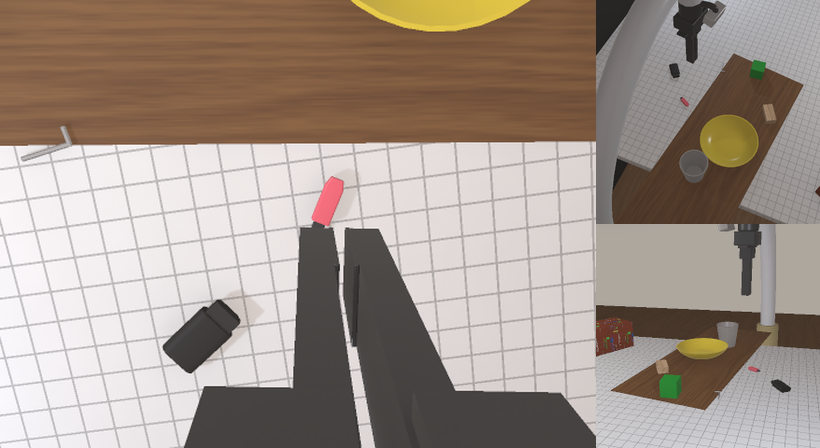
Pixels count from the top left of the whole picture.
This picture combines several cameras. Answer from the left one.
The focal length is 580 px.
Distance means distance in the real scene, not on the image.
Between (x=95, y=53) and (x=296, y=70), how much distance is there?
12.7 centimetres

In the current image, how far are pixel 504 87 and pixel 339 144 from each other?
0.363ft

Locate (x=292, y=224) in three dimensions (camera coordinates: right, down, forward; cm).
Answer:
(-0.4, 0.0, 39.1)

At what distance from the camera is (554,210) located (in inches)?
15.32

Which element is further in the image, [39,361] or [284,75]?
[39,361]

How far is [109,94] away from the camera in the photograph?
371 millimetres

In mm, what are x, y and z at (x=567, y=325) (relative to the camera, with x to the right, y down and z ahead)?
(189, 71, 408)

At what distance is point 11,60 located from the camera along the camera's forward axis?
1.201 ft

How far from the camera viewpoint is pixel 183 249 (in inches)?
15.56

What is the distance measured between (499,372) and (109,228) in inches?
11.45

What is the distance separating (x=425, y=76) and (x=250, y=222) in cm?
14.7

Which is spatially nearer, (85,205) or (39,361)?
(85,205)

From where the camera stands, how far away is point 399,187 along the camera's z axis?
385mm

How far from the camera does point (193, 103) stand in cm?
37.2

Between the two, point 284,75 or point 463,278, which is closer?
point 284,75

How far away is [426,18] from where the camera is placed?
0.34 metres

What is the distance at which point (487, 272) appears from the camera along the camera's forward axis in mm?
399
